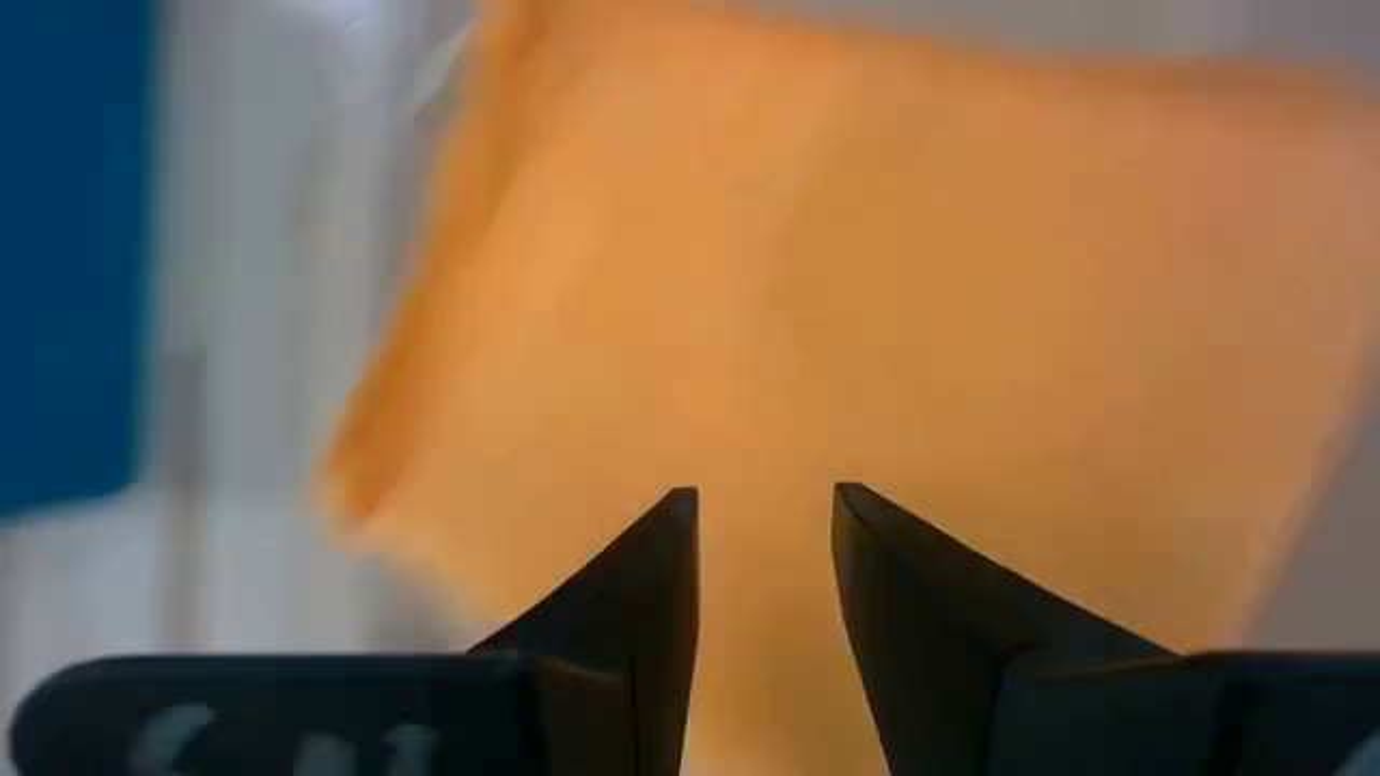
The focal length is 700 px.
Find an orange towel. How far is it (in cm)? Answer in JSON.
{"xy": [971, 279], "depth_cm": 13.7}
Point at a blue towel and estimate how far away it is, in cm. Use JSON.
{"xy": [74, 42], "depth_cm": 24.9}
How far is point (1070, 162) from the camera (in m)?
0.129
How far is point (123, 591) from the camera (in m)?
0.293
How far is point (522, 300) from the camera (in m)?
0.192
